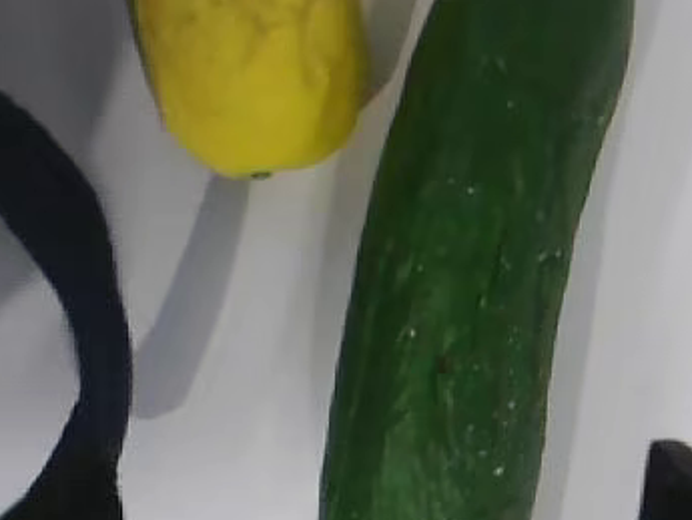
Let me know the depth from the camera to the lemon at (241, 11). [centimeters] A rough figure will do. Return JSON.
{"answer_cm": 18}
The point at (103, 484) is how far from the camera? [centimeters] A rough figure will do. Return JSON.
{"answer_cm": 11}
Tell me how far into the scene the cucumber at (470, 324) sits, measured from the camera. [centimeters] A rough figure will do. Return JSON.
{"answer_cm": 18}
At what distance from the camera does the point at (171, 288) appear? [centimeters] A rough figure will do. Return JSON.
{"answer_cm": 25}
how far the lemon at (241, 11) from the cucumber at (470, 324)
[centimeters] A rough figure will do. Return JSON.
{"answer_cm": 7}
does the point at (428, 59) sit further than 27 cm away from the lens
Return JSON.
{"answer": false}
